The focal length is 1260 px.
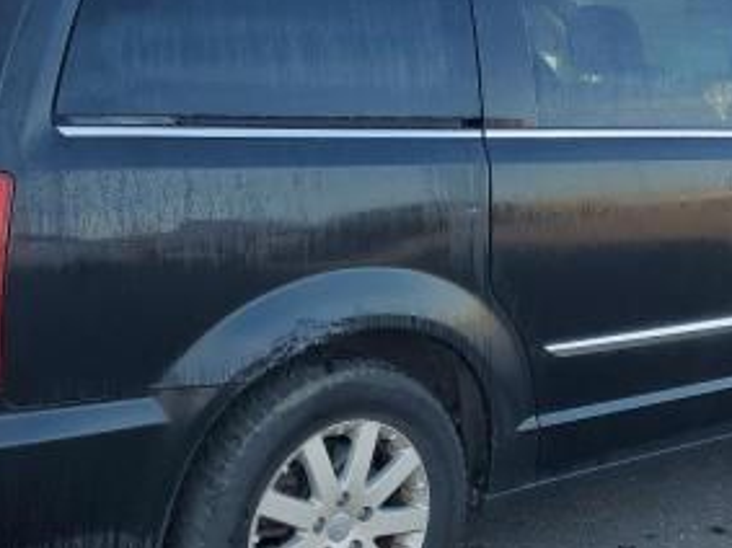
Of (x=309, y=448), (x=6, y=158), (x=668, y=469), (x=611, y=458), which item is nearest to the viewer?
(x=6, y=158)

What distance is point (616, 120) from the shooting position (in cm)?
318

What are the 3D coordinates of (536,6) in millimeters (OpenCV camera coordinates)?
(417, -653, 3053)

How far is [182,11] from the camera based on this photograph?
2.52m

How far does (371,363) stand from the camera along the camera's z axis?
2.79 m

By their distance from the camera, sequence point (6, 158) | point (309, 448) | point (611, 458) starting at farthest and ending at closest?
point (611, 458), point (309, 448), point (6, 158)

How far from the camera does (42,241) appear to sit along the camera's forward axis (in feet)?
7.53

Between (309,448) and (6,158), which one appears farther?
(309,448)

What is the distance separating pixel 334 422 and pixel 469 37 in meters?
0.95

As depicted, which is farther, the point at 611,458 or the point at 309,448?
the point at 611,458

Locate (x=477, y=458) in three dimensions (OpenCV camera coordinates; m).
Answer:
(0.28, 0.46, 3.12)

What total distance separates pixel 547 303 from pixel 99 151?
1201 mm

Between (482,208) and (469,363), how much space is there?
37 centimetres

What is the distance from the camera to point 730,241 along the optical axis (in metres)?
3.41

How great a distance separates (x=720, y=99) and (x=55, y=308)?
199 centimetres

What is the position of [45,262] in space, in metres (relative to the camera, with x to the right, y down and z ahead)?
(-0.58, -0.02, 2.30)

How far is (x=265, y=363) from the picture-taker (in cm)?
256

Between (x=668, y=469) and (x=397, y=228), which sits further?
(x=668, y=469)

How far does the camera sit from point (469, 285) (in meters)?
2.89

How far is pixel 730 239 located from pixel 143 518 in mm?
1789

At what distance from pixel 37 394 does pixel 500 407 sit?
1.16 m

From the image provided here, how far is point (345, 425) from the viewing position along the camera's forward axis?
2.75 metres

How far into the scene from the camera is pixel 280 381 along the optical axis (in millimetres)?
2649
